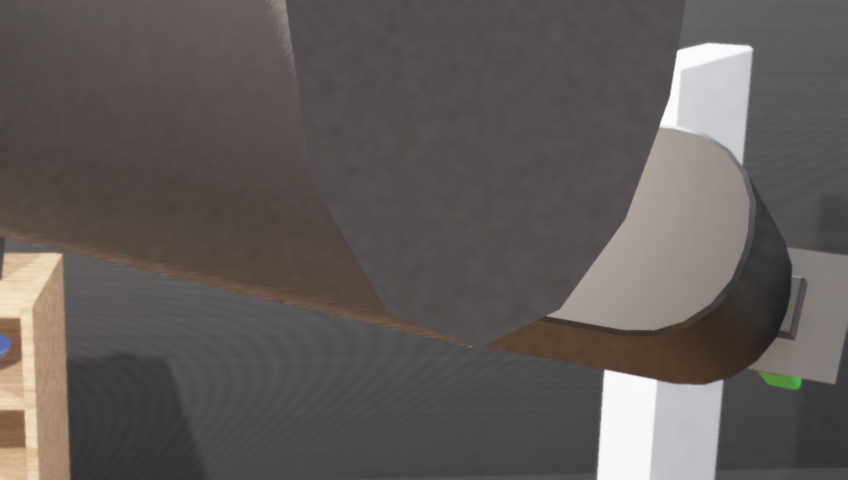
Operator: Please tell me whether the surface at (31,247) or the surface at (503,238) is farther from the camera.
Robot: Checking the surface at (31,247) against the surface at (503,238), the farther from the camera turns out to be the surface at (31,247).
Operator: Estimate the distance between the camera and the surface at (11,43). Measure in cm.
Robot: Seen from the camera, the surface at (11,43) lies at a depth of 15.5 cm.
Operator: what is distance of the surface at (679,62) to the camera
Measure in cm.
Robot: The z-distance from the camera to the surface at (679,62) is 172.3 cm.
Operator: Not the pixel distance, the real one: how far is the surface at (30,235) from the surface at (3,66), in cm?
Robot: The estimated distance from the surface at (3,66) to the surface at (30,235) is 4.4 cm.
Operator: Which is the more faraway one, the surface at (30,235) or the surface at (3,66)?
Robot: Checking the surface at (30,235) against the surface at (3,66), the farther from the camera turns out to be the surface at (30,235).
